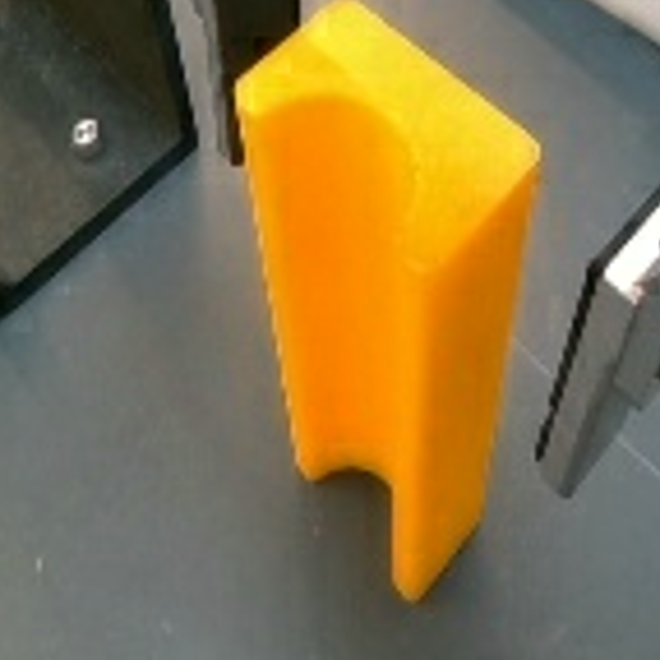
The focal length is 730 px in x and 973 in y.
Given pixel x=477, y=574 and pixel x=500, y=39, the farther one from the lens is pixel x=500, y=39.
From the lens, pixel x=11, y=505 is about 20.9 cm away.
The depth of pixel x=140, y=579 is 19.6 cm.
